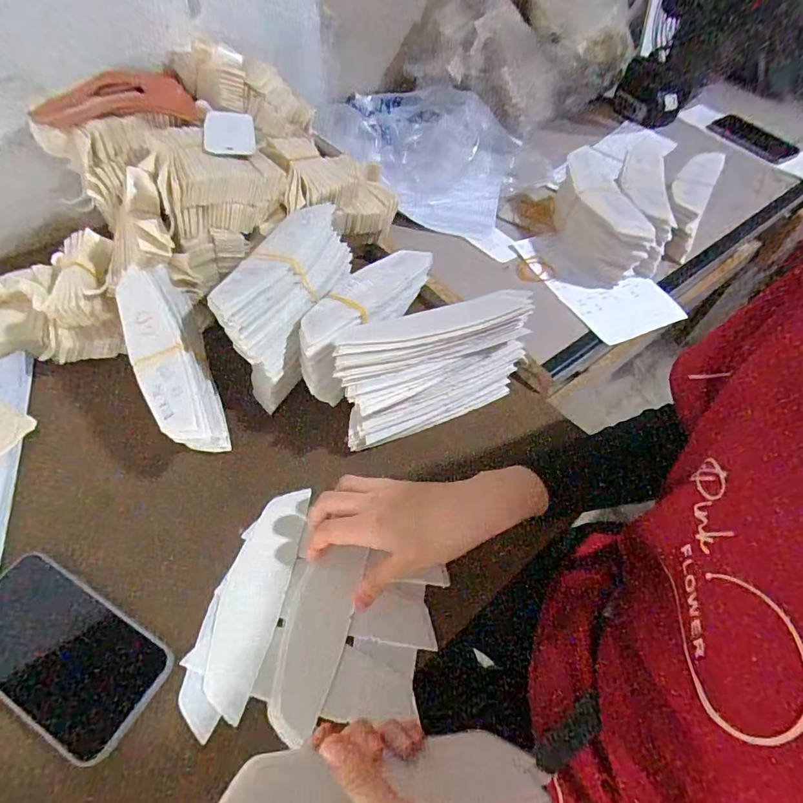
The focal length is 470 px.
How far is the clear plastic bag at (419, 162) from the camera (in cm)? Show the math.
Edge pixels: (354, 96), (491, 231)
Actual size ≈ 30.1 cm
Size in the image = √((491 - 354)² + (231 - 96)²) = 192 px
Distance from the camera = focal length × actual size / size in the image = 470 × 30.1 / 192 = 73.7 cm
